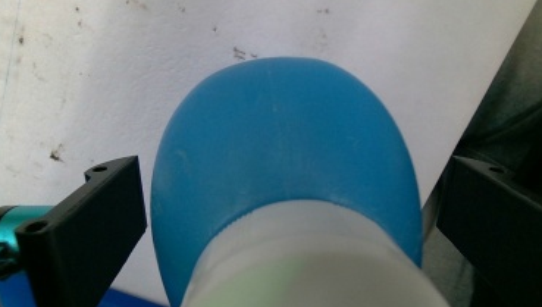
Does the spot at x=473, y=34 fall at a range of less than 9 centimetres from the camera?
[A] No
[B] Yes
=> [A] No
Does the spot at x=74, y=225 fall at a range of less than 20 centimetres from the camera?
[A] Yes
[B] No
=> [A] Yes
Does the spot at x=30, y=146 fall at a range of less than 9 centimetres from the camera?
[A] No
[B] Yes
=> [A] No
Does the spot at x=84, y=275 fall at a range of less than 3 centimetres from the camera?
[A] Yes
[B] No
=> [B] No
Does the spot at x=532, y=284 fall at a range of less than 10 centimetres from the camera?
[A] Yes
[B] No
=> [A] Yes
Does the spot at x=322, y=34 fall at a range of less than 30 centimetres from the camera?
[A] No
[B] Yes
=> [B] Yes
